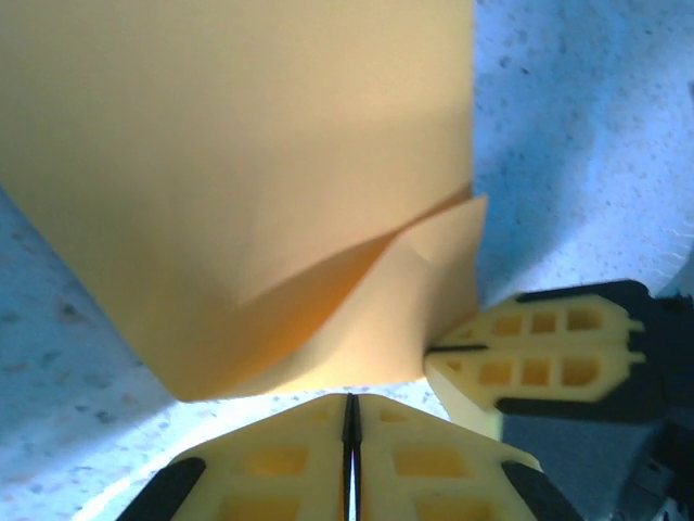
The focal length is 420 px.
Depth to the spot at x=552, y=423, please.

10.8 centimeters

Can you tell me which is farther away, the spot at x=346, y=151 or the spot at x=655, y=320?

The spot at x=655, y=320

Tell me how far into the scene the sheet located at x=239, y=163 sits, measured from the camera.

8.2 centimeters

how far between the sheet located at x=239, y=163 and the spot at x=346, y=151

2.6 centimeters

